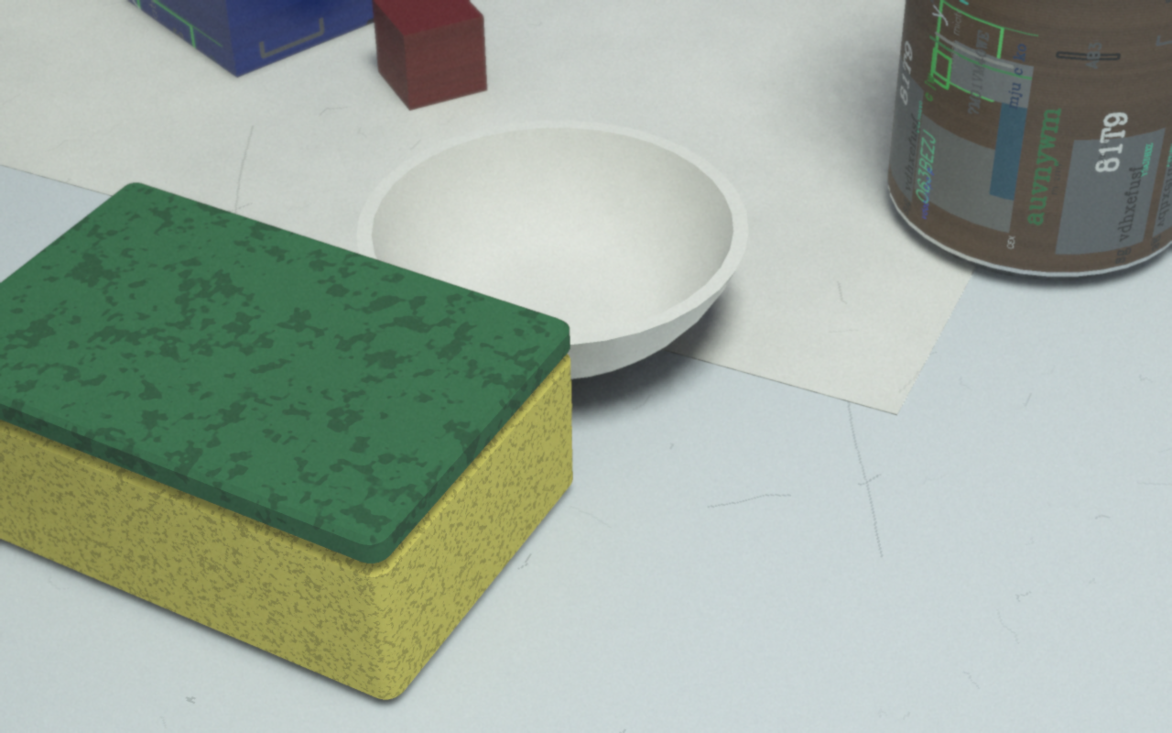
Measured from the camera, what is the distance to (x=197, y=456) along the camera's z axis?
324mm

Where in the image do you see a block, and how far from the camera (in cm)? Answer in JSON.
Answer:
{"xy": [430, 49], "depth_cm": 47.2}

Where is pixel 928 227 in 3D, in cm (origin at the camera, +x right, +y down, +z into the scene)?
(7.3, -3.0, 42.7)

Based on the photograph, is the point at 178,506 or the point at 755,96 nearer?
the point at 178,506

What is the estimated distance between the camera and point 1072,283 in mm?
423

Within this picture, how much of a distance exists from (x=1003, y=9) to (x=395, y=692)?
175mm

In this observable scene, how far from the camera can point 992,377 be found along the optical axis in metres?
0.399

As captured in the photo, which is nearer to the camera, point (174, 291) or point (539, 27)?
point (174, 291)

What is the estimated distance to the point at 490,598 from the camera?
1.156ft

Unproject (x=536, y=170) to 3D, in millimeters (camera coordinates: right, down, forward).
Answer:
(-11, -42, 430)

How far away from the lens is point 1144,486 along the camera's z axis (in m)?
0.373

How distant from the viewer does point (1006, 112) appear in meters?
0.397

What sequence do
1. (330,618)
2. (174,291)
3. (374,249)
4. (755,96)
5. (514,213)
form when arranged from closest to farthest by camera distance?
(330,618), (174,291), (374,249), (514,213), (755,96)

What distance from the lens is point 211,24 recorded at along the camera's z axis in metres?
0.489

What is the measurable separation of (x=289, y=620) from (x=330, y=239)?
128 millimetres

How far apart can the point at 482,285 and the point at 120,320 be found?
0.089 metres

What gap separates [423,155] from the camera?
42.0 cm

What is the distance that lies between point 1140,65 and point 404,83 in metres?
0.176
